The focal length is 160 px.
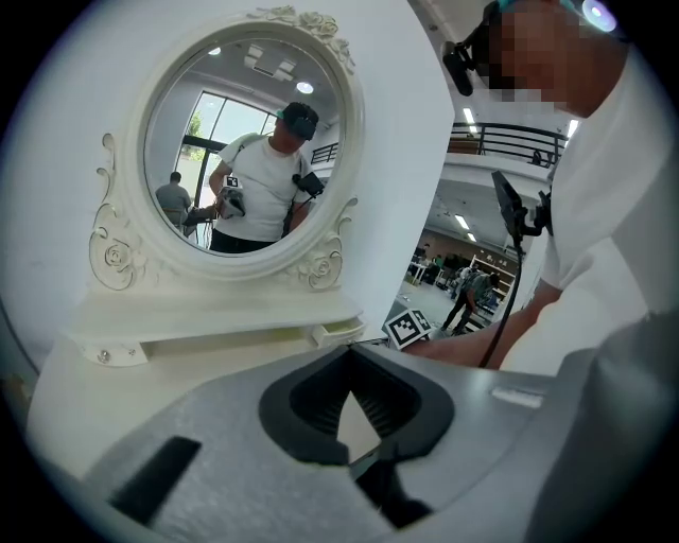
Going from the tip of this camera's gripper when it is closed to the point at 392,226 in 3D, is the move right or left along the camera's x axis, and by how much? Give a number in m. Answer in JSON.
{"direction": "right", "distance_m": 0.212}

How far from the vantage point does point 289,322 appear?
37.5 cm

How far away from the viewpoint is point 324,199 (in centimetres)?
41.8

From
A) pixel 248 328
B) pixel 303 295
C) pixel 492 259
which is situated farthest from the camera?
pixel 492 259

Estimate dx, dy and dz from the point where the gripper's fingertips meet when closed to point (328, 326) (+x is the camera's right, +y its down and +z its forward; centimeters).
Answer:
(-5.4, 11.7, 35.4)

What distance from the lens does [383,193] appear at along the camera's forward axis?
22.65 inches

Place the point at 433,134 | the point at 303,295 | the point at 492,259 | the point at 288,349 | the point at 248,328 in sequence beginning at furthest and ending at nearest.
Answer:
the point at 492,259
the point at 433,134
the point at 303,295
the point at 288,349
the point at 248,328

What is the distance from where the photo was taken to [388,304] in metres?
1.03

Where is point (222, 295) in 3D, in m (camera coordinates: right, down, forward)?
(-0.304, 0.064, 0.342)

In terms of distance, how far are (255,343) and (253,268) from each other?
201mm

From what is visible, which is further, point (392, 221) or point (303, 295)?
point (392, 221)

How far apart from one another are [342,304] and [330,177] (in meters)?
0.40

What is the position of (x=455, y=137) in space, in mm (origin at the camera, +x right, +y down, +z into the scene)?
(2382, -2827, 2397)

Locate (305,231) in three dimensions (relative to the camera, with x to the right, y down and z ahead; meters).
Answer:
(-0.103, -0.102, 0.415)

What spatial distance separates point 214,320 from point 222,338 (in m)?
0.10

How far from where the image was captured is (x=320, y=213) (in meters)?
0.42

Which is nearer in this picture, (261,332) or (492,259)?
(261,332)

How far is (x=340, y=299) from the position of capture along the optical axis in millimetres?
558

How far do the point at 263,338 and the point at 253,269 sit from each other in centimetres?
19.7

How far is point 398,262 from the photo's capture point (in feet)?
2.90

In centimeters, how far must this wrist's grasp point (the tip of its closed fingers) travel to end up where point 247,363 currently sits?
35.3

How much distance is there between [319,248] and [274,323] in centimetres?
24.4

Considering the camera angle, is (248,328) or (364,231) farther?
(364,231)

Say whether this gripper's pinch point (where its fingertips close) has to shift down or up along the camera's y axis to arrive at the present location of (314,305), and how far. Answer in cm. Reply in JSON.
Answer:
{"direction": "down", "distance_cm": 5.7}

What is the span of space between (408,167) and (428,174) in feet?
0.79

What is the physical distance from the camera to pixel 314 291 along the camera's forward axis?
53.0 centimetres

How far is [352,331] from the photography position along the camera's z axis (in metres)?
0.47
